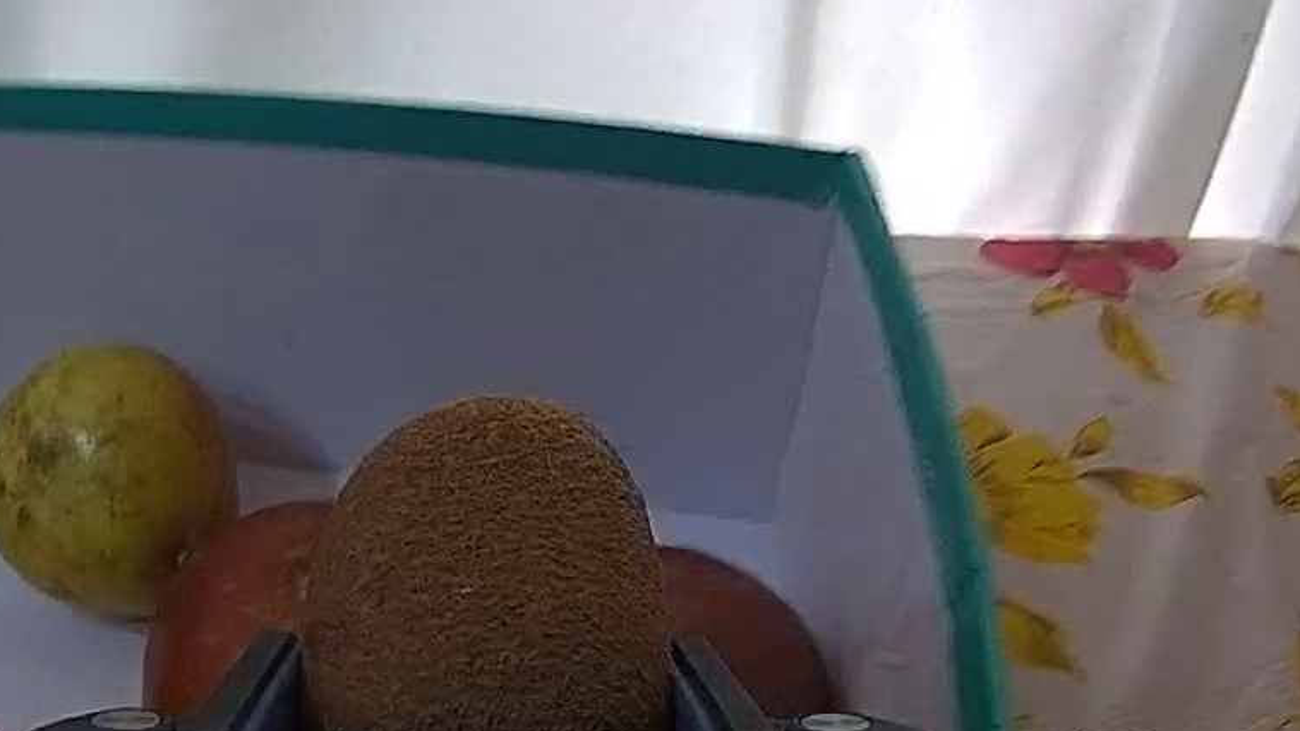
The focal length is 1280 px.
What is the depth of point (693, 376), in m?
0.309
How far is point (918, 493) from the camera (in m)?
0.202
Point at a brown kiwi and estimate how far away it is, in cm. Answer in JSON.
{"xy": [484, 656], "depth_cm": 11.3}
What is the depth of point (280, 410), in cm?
33.5
